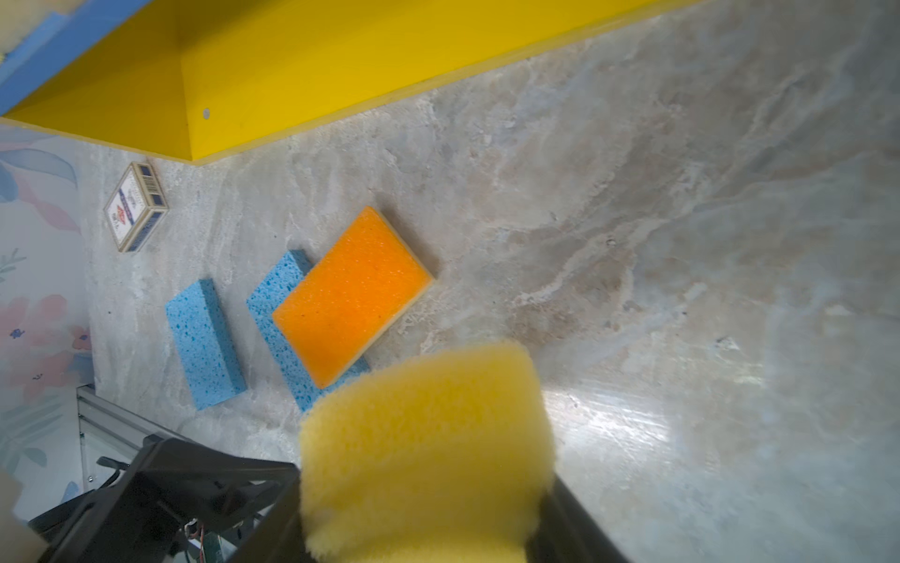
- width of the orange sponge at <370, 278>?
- 7.0 centimetres
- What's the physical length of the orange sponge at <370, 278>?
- 11.6 centimetres
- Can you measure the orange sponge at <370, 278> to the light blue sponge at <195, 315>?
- 23.3 centimetres
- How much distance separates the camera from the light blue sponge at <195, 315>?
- 33.4 centimetres
